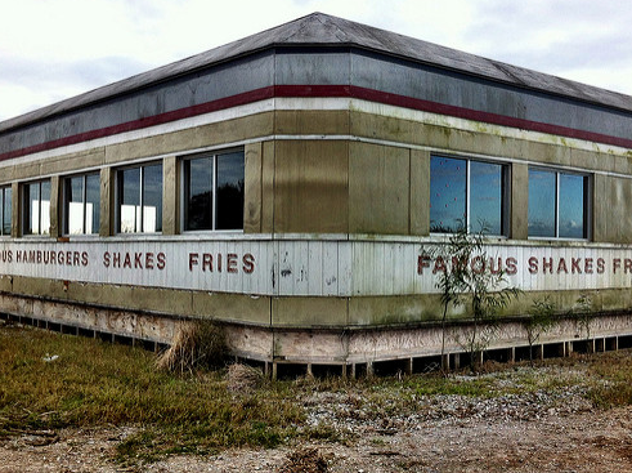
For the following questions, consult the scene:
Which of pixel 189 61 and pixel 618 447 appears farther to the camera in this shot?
pixel 189 61

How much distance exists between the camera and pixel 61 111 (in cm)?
1549

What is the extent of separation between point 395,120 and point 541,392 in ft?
13.6

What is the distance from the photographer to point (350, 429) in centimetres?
739

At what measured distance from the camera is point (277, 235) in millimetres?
10048

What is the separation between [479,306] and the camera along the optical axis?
36.8 feet

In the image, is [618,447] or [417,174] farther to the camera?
[417,174]

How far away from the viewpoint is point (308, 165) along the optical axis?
9.98m

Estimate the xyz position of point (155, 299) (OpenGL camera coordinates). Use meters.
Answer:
(-2.65, -1.04, -12.41)

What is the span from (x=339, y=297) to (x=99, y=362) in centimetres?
361

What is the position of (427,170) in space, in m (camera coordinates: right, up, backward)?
(1.63, 0.96, -10.81)

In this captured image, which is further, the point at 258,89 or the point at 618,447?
the point at 258,89

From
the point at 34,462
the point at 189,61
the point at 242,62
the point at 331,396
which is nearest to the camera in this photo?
the point at 34,462

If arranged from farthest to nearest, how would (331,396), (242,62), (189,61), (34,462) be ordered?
(189,61), (242,62), (331,396), (34,462)

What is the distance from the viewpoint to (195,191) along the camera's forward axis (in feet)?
39.0

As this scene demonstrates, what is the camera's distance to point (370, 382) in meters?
9.68

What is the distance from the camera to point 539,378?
10.3 meters

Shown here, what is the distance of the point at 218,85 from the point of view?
11162 mm

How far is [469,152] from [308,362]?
4.12m

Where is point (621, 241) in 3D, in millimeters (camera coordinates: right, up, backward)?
(5744, -96, -13836)

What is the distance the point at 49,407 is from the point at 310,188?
4163 mm

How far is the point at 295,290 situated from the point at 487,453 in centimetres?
401

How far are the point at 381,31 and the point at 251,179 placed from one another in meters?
3.10
